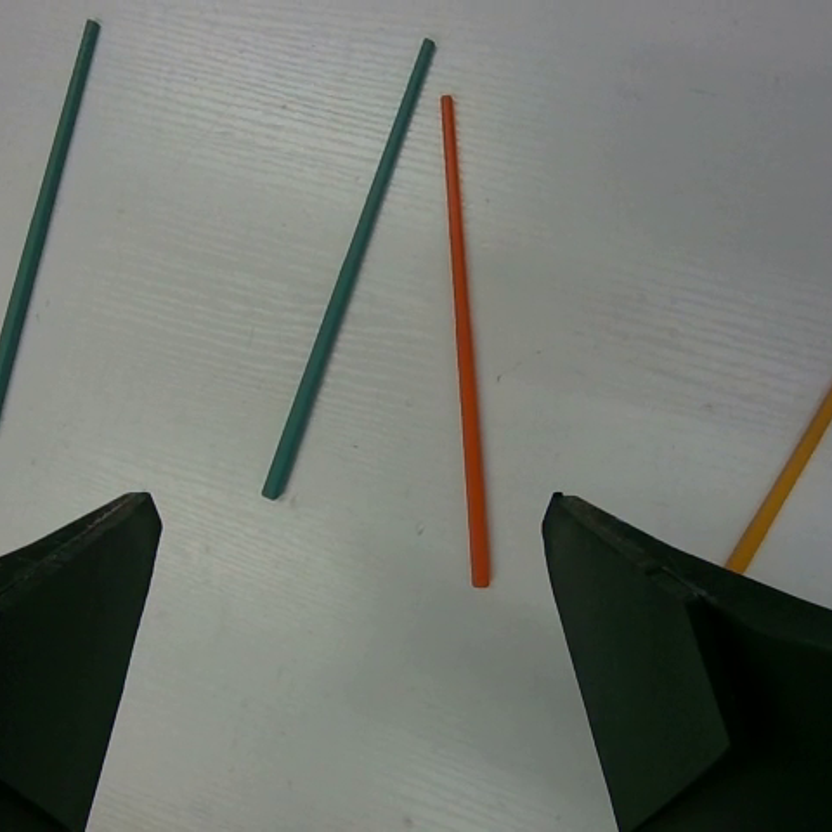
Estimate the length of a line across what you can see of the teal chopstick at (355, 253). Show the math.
True size ≈ 18.8 cm
Endpoints: (270, 499), (430, 41)
Size in the image = sqrt((430 - 270)^2 + (499 - 41)^2) = 485 px
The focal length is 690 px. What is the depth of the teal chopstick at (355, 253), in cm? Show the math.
Depth = focal length * true size / size in the image = 690 * 18.8 / 485 = 26.7 cm
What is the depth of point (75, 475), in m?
0.311
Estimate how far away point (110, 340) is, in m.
0.299
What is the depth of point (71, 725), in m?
0.106
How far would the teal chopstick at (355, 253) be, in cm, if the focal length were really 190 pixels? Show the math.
Depth = focal length * true size / size in the image = 190 * 18.8 / 485 = 7.4 cm
